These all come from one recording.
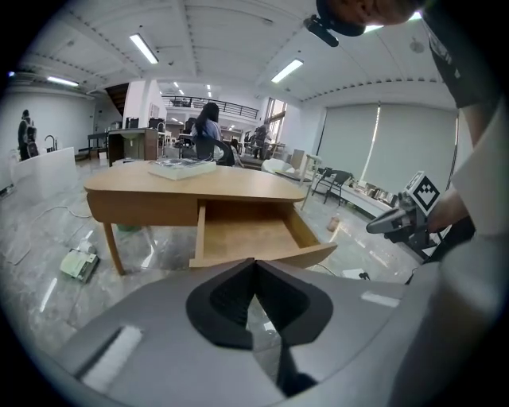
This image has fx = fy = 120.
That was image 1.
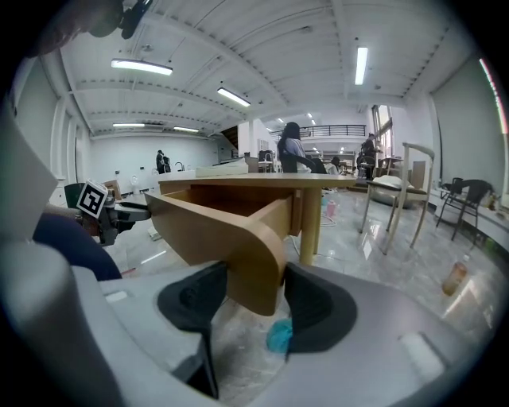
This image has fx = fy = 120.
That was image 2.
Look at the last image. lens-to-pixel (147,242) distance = 2.5 feet.
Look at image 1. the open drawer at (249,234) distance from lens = 1.2 feet.
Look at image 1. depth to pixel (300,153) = 13.4 feet.
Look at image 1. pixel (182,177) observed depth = 1.3 feet.
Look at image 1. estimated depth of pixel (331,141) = 10.0 feet.
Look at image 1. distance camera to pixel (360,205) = 7.0 feet.
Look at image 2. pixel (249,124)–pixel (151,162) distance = 14.9 feet.
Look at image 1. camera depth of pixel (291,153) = 15.2 feet.
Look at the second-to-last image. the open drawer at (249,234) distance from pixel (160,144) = 15.2 feet.
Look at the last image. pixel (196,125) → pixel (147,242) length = 18.3 feet.
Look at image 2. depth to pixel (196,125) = 14.8 feet.
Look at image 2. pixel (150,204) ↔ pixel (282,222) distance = 1.0 feet.
